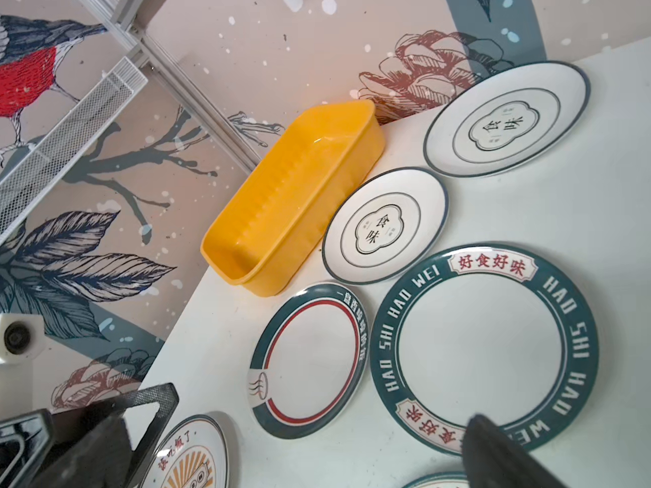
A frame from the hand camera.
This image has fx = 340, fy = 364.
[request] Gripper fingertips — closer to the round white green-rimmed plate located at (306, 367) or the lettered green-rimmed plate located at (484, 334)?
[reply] The lettered green-rimmed plate
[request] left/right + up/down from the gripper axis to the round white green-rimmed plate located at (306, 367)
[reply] 0.6 inches to the right, 9.0 inches down
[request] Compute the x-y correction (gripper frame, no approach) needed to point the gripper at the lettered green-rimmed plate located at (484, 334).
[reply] 6.6 inches to the right, 4.6 inches down
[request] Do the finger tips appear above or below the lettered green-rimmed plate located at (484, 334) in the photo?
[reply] Below
